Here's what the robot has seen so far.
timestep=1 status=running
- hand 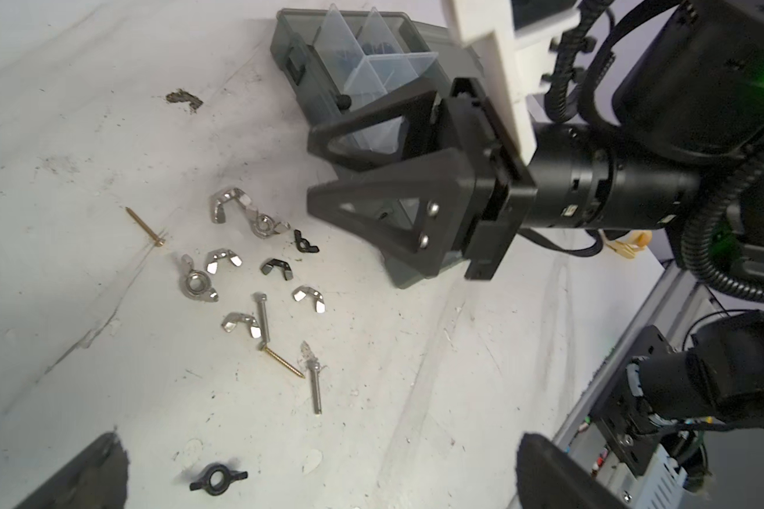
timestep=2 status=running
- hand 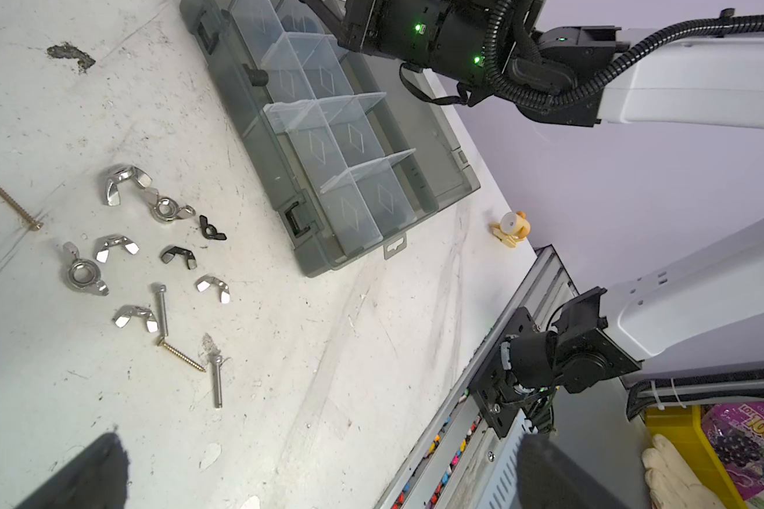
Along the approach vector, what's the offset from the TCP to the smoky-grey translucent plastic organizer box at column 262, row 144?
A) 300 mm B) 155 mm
A
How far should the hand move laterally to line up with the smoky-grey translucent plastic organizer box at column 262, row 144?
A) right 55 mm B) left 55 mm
B
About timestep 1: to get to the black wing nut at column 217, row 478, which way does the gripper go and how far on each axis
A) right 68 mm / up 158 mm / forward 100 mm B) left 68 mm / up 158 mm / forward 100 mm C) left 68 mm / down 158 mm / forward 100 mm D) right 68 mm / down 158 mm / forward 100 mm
C
